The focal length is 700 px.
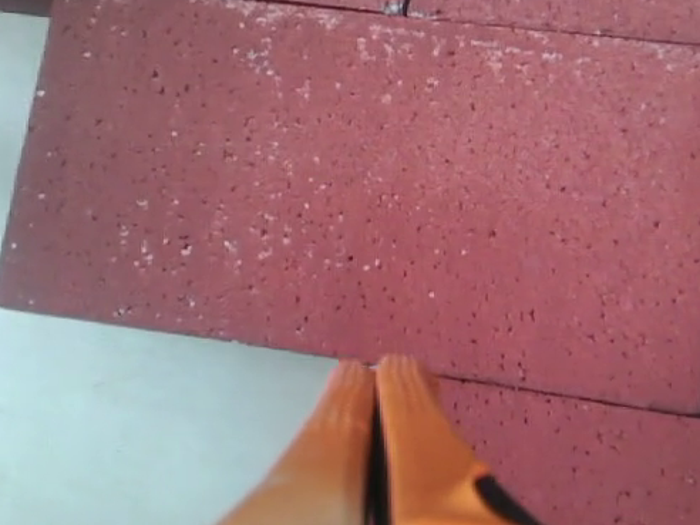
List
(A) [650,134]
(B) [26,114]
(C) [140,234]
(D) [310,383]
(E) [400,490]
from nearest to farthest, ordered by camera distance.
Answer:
(E) [400,490] < (A) [650,134] < (C) [140,234] < (D) [310,383] < (B) [26,114]

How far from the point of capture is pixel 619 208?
225mm

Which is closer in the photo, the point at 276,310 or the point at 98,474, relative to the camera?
the point at 276,310

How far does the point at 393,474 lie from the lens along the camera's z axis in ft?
0.270

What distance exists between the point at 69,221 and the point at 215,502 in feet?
0.410

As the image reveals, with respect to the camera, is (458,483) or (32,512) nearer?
(458,483)

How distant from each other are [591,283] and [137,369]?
18.6 cm

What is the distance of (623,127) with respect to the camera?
22.7cm

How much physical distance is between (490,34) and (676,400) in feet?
0.439

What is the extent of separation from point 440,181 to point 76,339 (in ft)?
0.565

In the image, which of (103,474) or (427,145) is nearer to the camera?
(427,145)

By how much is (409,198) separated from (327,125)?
0.039m

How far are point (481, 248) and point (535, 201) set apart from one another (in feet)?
0.078

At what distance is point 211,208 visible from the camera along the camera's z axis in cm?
24.7

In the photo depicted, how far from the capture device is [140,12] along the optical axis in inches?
10.17

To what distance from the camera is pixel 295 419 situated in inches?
11.32

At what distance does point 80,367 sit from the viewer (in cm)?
30.4

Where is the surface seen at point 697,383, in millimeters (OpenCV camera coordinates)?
(108, 38, 217)

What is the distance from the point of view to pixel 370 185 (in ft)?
0.784

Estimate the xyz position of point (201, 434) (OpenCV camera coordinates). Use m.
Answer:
(-0.060, 0.070, 0.293)

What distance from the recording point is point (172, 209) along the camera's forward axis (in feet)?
0.817

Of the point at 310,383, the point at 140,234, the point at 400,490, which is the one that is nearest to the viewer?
the point at 400,490

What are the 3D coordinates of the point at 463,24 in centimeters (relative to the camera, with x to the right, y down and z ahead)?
(3.9, -8.3, 23.9)
